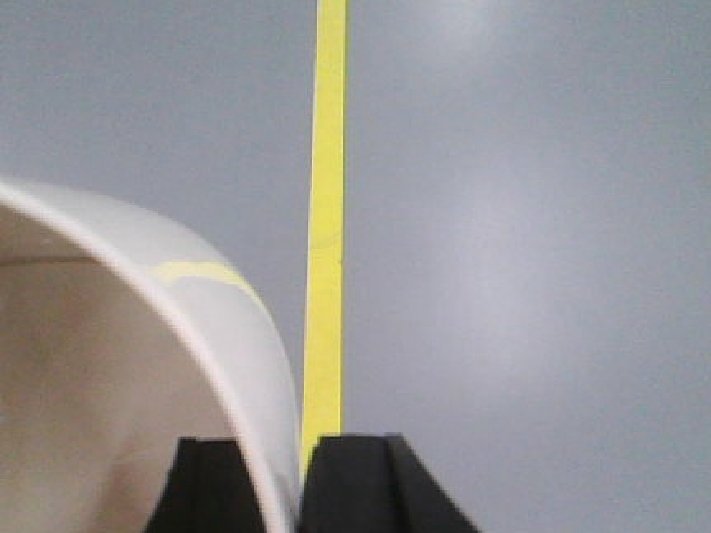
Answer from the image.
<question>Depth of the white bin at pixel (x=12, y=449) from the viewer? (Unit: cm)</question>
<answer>17.8 centimetres</answer>
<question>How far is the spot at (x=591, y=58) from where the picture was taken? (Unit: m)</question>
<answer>1.265 metres</answer>
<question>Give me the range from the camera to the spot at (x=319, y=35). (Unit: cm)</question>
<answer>157.0 centimetres</answer>
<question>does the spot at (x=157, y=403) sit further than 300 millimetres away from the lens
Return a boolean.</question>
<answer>false</answer>
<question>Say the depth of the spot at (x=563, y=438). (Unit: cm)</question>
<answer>111.5 centimetres</answer>
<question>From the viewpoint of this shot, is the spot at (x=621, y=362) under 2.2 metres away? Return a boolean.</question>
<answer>true</answer>
